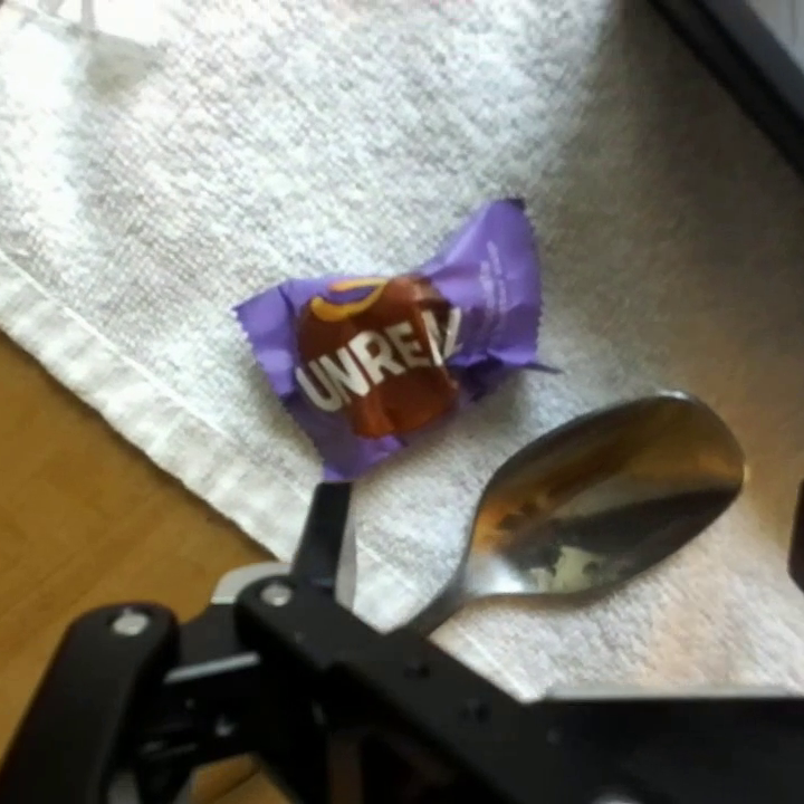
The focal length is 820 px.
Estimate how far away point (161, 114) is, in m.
0.176
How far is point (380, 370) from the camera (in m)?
0.166
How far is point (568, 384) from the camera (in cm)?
18.6
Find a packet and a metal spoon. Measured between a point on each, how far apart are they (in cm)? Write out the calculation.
Packet: pixel (400, 346), depth ~ 16.3 cm
Metal spoon: pixel (600, 501), depth ~ 17.1 cm
Gap across the image ~ 5.2 cm
Depth gap = 17.1 - 16.3 = 0.8 cm
Straight-line distance = sqrt(gap across the image**2 + depth gap**2) = sqrt(5.2**2 + 0.8**2) = 5.3 cm
